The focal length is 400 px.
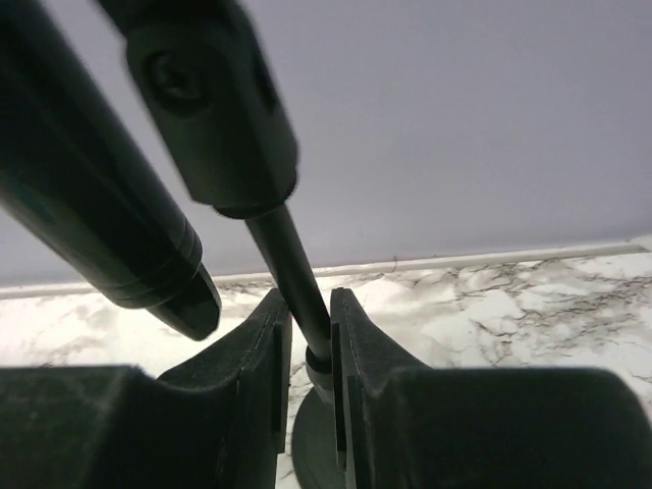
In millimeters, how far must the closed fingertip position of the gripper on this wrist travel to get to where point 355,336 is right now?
55

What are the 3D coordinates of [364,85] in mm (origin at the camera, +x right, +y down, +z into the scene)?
(20, -92, 227)

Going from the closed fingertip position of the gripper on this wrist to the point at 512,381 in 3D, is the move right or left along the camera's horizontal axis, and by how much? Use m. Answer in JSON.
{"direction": "right", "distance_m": 0.021}

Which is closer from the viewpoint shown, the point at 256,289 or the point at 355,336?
the point at 355,336

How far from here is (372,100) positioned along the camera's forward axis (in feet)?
0.772

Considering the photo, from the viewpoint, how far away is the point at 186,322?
0.112 meters

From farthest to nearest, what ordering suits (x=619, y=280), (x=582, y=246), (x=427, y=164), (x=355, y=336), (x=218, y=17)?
(x=582, y=246) → (x=619, y=280) → (x=427, y=164) → (x=355, y=336) → (x=218, y=17)

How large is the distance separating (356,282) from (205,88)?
0.963 ft

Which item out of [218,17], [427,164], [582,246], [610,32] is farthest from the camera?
[582,246]

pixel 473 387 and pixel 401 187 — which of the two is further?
pixel 401 187

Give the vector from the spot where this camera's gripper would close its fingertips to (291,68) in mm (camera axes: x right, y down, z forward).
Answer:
(-14, -116, 68)

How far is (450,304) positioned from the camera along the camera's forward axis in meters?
0.334

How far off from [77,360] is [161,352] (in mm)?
73

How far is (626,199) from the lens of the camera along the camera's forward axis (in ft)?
1.045

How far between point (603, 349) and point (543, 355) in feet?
0.150

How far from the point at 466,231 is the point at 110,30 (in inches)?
11.22

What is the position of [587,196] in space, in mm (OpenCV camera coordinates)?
(204, -40, 313)

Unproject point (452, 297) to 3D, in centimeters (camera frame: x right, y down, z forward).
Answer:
(10.5, 4.3, 33.7)

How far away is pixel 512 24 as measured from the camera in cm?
20.2

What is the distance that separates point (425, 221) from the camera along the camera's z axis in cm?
32.8

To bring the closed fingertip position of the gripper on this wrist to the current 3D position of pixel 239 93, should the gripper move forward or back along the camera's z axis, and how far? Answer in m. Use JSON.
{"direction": "back", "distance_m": 0.077}

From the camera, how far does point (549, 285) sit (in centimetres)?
33.6

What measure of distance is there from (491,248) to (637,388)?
5.78 inches

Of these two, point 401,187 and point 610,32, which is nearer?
point 610,32

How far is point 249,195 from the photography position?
8.2 cm

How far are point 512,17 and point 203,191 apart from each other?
0.197m

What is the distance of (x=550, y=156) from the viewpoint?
0.911 ft
